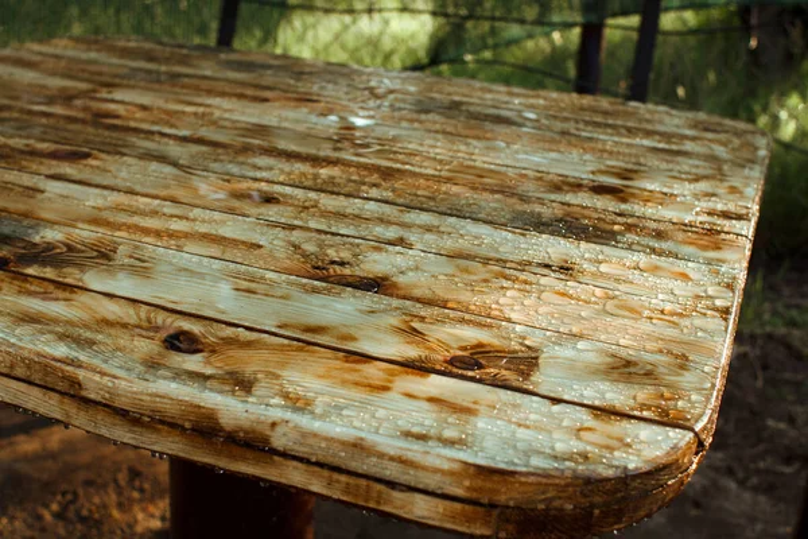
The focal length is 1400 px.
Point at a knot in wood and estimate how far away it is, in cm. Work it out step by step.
Pixel: (354, 282)
Edge pixels: (323, 278), (380, 286)
Apparent span = sqrt((380 - 323)**2 + (286 - 278)**2) = 58 px
Real span ~ 4.5 cm
Depth = focal length * real span / apparent span = 1400 * 4.5 / 58 = 108.6 cm
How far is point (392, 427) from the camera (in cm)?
93.8
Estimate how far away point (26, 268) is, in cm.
110.8
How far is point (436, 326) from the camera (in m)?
1.044
